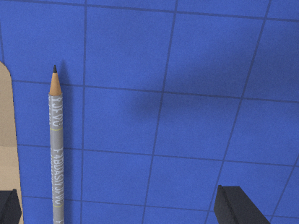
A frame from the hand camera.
> Estimate the distance between the camera and the pen. Measure in mm.
The camera is separated from the pen by 163 mm.
> Does the ray from the fingers go within 50 mm of the pen? (Y/N)
Y.
